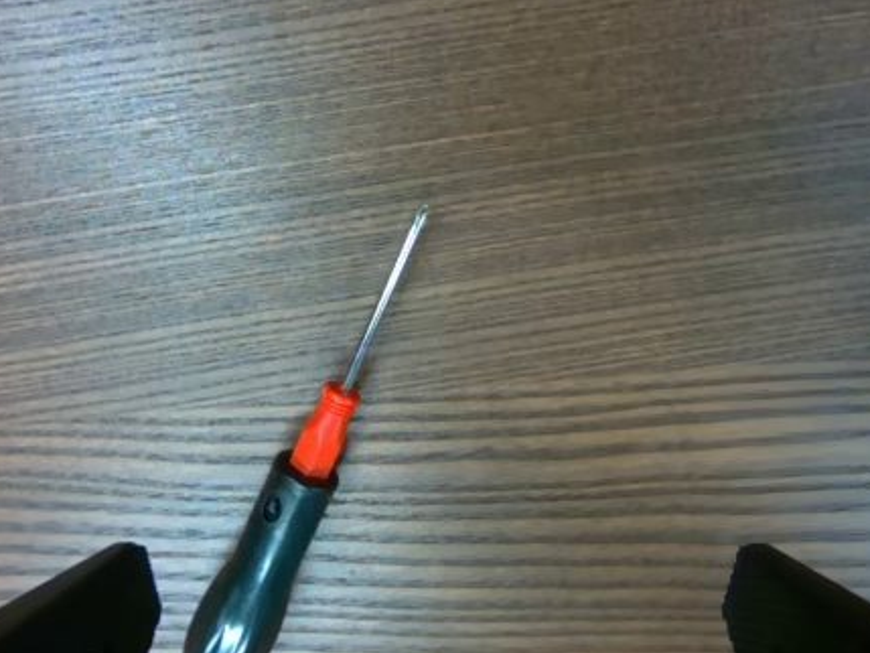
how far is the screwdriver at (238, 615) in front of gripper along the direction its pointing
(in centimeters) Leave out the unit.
5.2
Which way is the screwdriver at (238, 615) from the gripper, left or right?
left
